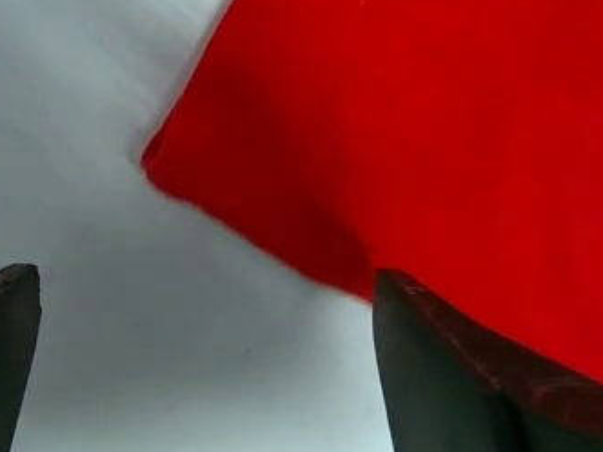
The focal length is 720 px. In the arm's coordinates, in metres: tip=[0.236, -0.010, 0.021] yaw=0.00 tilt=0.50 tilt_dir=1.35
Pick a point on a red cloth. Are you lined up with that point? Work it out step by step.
Red cloth: at (509, 69)
Going straight down, the gripper lands at: (197, 251)
Offset right in the picture ≈ 0.067 m
Offset up in the picture ≈ 0.041 m
Picture right, in the arm's axes = (cos(yaw), sin(yaw)) = (cos(0.00), sin(0.00)) = (1.000, 0.000)
Picture up, in the arm's axes = (-sin(yaw), cos(yaw)) = (0.000, 1.000)
Move = offset right × picture right + offset up × picture up = 0.067 × (1.000, 0.000) + 0.041 × (0.000, 1.000) = (0.067, 0.041) m
Target = tip + move = (0.236, -0.010) + (0.067, 0.041) = (0.303, 0.031) m
Length of the move = √(0.067² + 0.041²) = 0.079 m
Lined up (within 0.02 m)? 0.079 ≥ 0.02, so no
